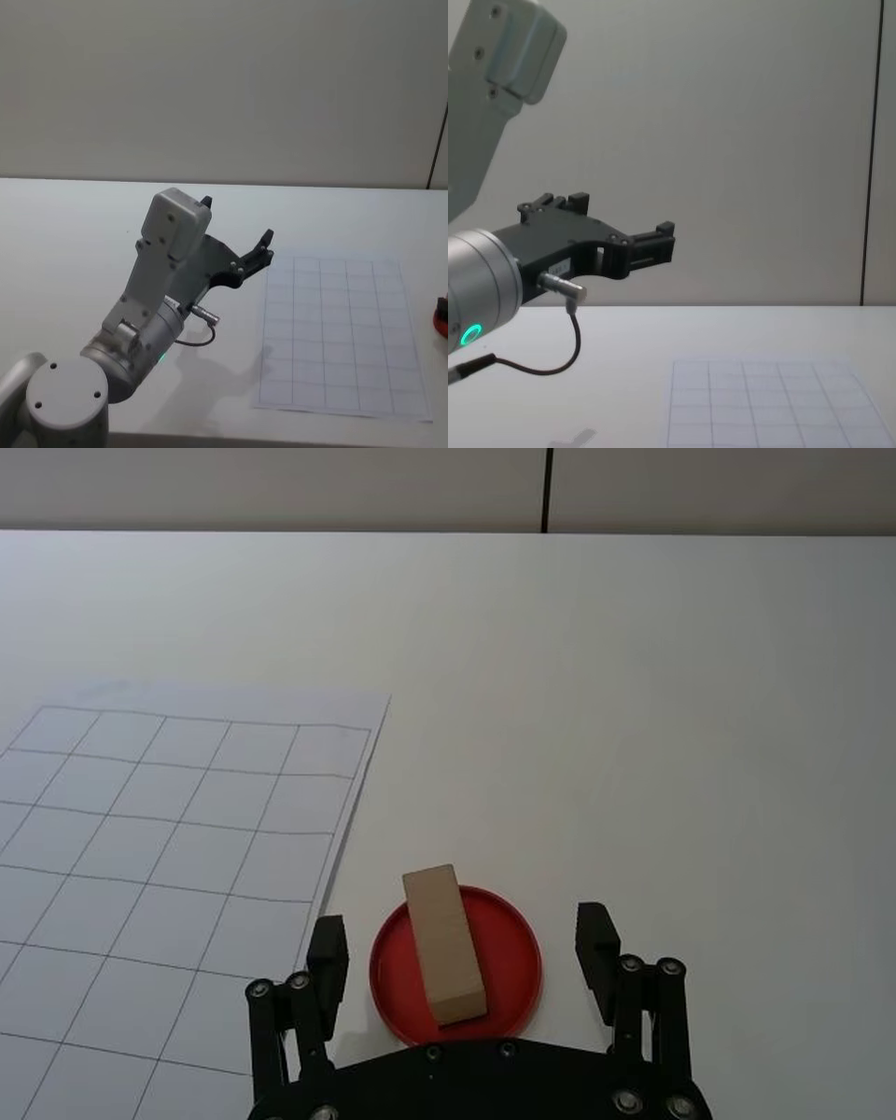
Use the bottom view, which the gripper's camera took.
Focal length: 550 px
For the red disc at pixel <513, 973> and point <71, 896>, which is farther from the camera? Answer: point <71, 896>
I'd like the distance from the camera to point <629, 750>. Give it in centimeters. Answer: around 27.3 centimeters
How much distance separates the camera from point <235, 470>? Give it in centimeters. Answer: around 37.6 centimeters
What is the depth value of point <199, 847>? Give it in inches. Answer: around 10.0 inches
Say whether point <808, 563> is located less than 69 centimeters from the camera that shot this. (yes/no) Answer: yes
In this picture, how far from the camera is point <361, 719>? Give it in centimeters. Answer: around 29.5 centimeters
